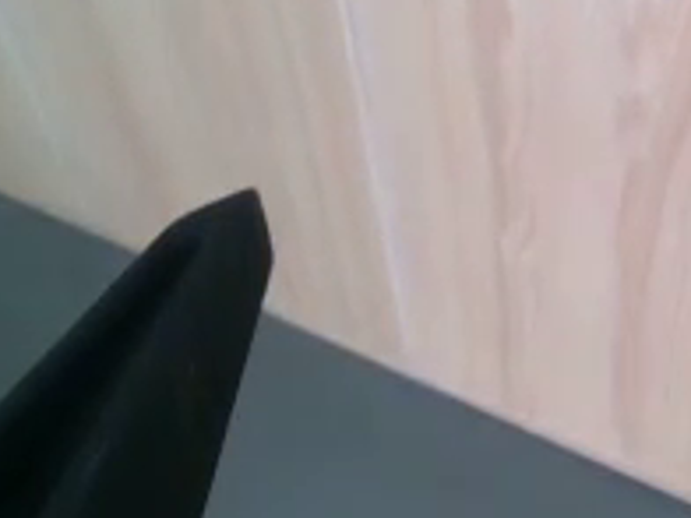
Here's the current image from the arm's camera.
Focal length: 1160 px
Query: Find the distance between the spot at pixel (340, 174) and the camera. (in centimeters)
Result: 101.9
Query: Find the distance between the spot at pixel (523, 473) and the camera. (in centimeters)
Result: 117.9
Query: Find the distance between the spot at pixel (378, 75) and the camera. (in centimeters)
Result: 89.9
